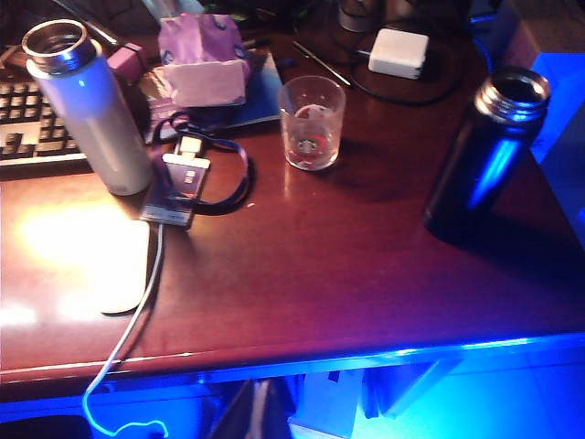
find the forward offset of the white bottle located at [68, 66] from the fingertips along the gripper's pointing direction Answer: 32.4 cm.
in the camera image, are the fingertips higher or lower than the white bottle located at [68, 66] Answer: Lower.
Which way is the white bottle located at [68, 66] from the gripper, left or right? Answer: Left.
